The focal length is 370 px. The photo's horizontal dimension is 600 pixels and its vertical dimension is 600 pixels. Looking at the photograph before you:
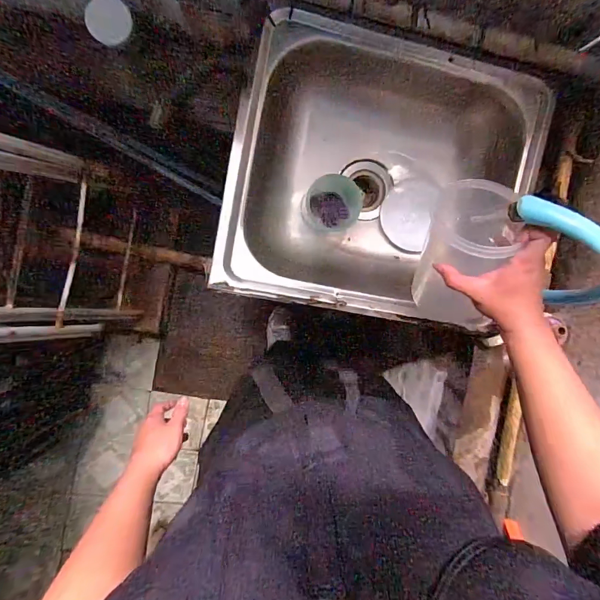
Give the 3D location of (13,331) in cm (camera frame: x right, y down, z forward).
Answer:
(-53.9, 5.6, 76.3)

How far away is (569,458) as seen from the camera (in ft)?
1.135

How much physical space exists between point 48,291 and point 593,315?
3.283 feet

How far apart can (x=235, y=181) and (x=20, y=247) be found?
456 millimetres

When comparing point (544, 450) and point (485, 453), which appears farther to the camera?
point (485, 453)

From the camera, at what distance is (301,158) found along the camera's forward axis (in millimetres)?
685

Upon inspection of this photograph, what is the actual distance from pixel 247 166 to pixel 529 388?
48.5 cm

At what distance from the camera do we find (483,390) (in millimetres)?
673

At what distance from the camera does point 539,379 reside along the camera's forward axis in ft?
1.267

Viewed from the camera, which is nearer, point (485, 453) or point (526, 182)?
point (526, 182)

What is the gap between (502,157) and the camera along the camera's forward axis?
0.609 meters

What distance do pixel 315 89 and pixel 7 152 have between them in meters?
0.532

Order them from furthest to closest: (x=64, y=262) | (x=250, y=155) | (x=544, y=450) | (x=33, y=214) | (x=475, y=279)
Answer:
(x=64, y=262)
(x=33, y=214)
(x=250, y=155)
(x=475, y=279)
(x=544, y=450)

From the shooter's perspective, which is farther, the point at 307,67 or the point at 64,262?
the point at 64,262

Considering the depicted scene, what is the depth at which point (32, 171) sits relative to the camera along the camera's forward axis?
708mm

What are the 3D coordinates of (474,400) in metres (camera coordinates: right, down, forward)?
(0.327, 0.183, 0.680)

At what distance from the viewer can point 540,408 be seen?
379 millimetres

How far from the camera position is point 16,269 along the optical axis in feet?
2.415

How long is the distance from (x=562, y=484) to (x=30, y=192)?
3.001ft

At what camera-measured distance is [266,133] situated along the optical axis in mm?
657

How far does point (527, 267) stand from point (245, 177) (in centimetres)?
41.5

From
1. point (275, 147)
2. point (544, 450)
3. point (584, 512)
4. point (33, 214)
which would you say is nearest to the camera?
point (584, 512)

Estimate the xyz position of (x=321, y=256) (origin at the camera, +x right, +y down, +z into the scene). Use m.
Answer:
(0.047, -0.091, 0.751)
